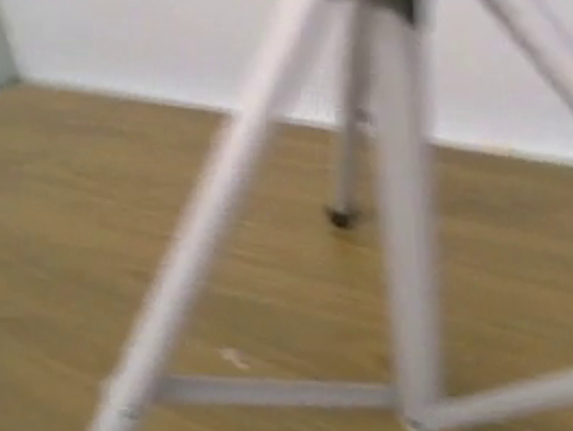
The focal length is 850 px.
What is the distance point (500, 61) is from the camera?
612 mm

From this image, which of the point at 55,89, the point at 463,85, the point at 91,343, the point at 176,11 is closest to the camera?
the point at 91,343

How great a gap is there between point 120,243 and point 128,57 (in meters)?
0.294

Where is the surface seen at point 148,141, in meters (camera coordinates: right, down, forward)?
(-0.118, -0.063, 0.719)

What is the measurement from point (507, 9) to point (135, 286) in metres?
0.352

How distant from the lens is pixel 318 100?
0.718m

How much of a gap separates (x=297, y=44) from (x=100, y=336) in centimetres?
30.5

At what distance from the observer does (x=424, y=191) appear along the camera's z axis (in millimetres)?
303

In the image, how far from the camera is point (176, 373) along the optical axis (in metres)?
0.470

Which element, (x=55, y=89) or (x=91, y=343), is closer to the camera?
(x=91, y=343)

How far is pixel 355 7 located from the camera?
266mm

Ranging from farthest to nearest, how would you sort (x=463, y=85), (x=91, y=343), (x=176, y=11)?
(x=176, y=11) → (x=463, y=85) → (x=91, y=343)

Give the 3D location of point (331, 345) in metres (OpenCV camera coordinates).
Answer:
(0.025, 0.072, 0.472)

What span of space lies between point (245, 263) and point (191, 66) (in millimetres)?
294

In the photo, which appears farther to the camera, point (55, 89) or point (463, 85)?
point (55, 89)

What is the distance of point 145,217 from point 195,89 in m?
0.218

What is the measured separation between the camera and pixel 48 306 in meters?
0.538

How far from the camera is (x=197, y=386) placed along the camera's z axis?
0.301m

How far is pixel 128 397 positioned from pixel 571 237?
344 millimetres

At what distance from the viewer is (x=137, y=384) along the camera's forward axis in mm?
269

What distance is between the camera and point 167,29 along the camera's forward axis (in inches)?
30.42

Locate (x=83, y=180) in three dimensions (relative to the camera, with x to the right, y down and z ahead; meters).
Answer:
(-0.163, -0.028, 0.674)
